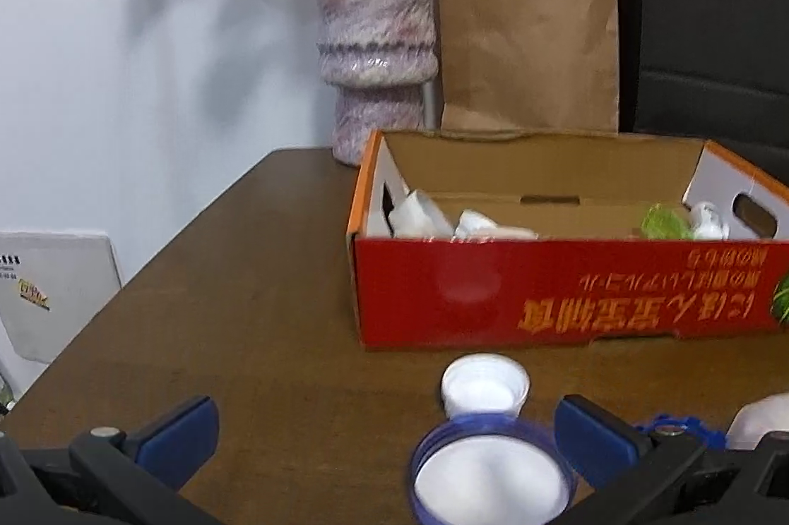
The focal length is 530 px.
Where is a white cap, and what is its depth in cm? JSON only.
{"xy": [484, 383], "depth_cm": 24.2}
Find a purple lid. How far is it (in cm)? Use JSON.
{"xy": [491, 487], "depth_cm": 20.2}
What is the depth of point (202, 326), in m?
0.319
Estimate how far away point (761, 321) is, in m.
0.278
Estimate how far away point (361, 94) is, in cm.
54.8
